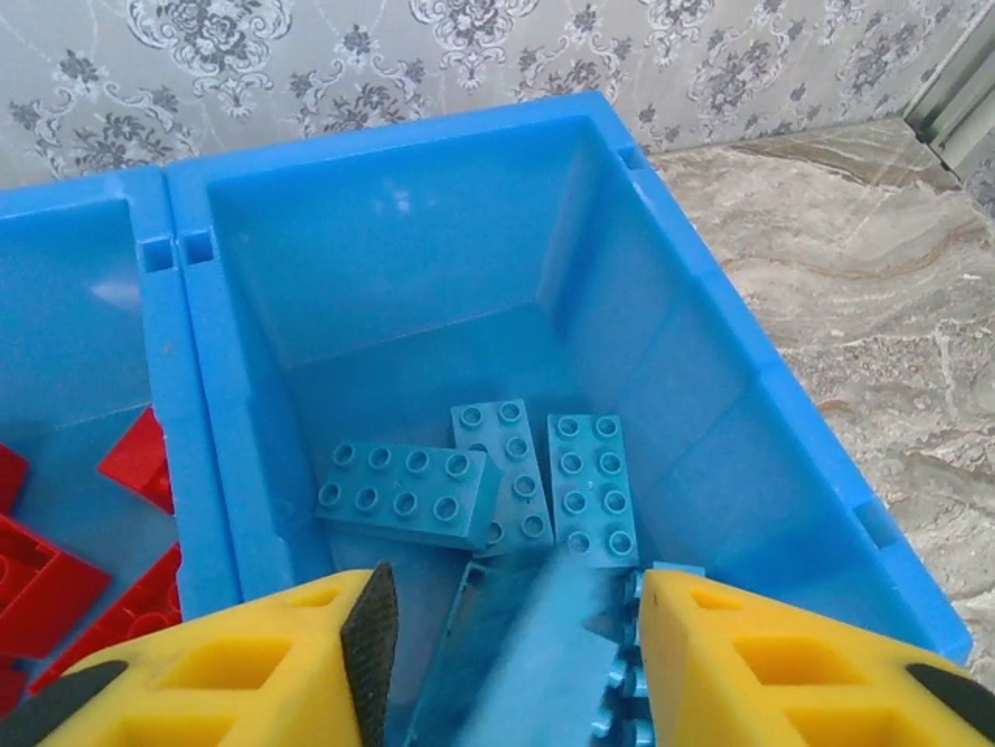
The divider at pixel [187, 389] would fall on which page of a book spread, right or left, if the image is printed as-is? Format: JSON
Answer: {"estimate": "left"}
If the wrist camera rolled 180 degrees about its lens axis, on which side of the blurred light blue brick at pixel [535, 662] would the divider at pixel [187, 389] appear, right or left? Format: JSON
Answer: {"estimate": "right"}
